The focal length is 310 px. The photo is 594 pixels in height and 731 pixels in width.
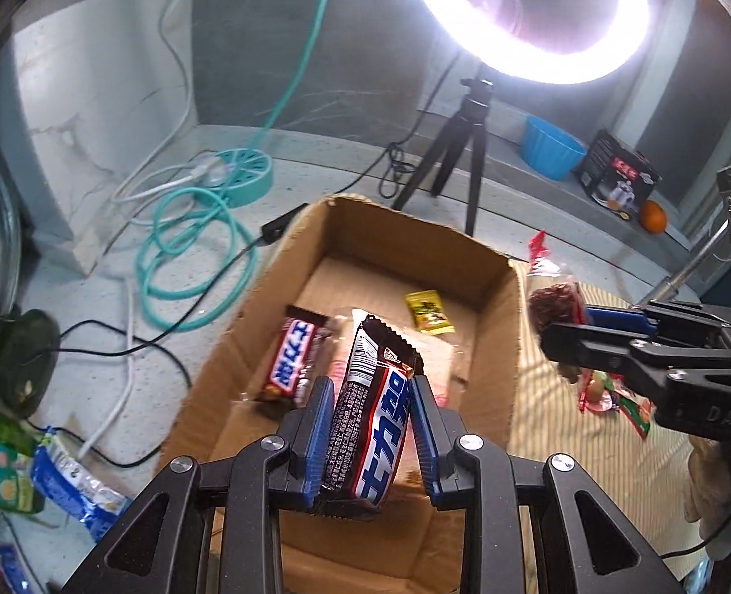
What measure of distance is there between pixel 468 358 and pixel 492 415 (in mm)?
71

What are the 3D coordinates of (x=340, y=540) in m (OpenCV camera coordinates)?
(-0.017, 0.154, 0.149)

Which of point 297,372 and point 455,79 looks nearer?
point 297,372

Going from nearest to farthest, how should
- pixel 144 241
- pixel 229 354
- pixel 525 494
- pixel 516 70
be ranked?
pixel 525 494 → pixel 229 354 → pixel 516 70 → pixel 144 241

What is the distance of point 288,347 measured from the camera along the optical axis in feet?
0.665

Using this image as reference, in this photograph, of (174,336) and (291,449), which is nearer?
(291,449)

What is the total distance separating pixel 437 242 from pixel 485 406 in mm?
135

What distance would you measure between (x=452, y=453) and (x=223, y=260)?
30.5cm

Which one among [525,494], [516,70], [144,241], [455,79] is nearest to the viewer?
[525,494]

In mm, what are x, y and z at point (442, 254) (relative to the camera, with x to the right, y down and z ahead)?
(64, -36, 251)

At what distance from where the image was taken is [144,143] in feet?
1.003

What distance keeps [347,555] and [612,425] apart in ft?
0.923

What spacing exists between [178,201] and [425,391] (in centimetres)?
39.1

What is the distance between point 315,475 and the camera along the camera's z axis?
73 millimetres

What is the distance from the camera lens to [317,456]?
0.258ft

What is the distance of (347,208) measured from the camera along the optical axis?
24.8 centimetres

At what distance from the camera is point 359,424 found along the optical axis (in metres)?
0.102

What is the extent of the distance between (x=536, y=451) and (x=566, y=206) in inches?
15.32

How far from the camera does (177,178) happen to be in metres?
0.368

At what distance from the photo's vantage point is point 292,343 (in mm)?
205

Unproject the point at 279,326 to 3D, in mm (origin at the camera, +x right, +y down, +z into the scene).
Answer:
(-66, 22, 229)

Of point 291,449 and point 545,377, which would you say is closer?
point 291,449

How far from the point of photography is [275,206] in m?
0.371
